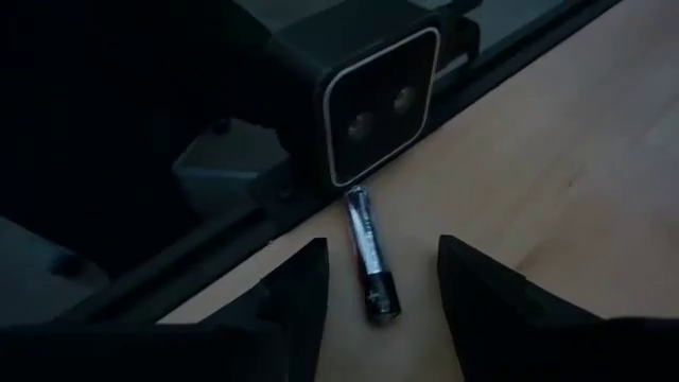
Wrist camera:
Query: Now find how far the point at column 344, row 144 is from the single battery at column 369, row 255.
Result: 3.5 cm or so.
Query: Estimate how far from the lens the single battery at column 369, row 255 is.
Result: Somewhere near 10.8 cm.
Query: Guess how far the point at column 579, row 193 is from the lens.
Result: The depth is 12.4 cm.
